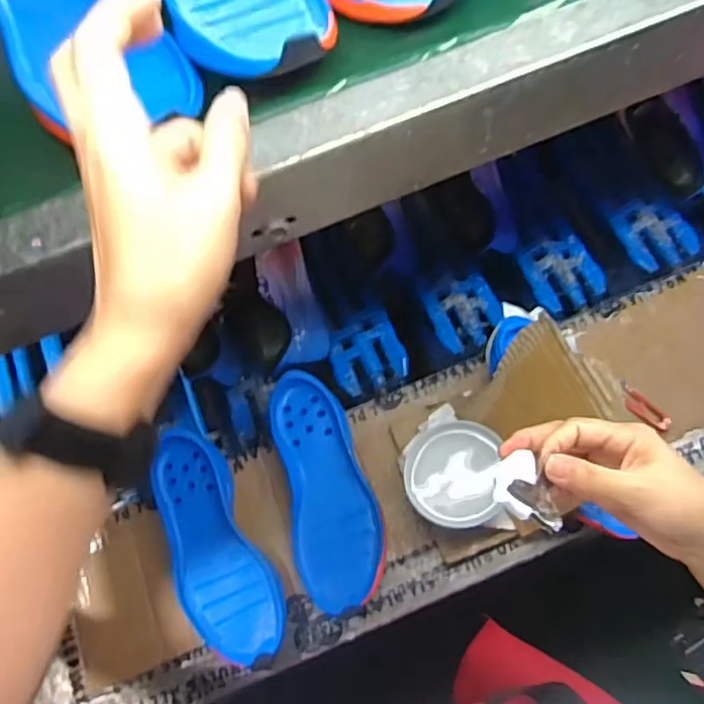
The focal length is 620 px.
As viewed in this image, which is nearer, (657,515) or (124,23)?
(124,23)

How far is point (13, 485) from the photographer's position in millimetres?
256

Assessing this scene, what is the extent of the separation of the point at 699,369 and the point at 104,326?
2.199ft

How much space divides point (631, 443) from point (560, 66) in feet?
0.84

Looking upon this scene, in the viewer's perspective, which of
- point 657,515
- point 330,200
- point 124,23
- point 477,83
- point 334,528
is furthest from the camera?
point 334,528

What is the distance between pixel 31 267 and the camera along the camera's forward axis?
1.353ft

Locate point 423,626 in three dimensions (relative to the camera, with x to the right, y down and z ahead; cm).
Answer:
(16.2, 62.0, 133.2)

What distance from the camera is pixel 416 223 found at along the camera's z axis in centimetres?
83.0

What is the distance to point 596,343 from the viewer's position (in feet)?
2.37

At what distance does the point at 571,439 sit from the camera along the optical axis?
379 millimetres

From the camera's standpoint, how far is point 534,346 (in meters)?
0.60

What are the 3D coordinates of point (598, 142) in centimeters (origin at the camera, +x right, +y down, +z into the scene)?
(35.4, -29.6, 88.0)

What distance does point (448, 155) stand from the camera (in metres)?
0.46

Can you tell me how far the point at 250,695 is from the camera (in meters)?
1.34

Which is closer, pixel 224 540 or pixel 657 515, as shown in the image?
pixel 657 515

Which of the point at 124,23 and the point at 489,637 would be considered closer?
the point at 124,23

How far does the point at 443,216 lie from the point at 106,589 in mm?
603

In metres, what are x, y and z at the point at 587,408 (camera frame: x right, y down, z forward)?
(0.218, 0.053, 0.550)

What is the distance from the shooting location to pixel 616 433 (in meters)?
0.38

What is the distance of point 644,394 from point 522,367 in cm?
19.0

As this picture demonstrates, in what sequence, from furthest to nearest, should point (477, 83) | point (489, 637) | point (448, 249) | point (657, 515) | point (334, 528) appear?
point (448, 249) → point (334, 528) → point (489, 637) → point (477, 83) → point (657, 515)

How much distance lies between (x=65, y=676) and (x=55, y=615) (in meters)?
0.48

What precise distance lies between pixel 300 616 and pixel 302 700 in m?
0.84
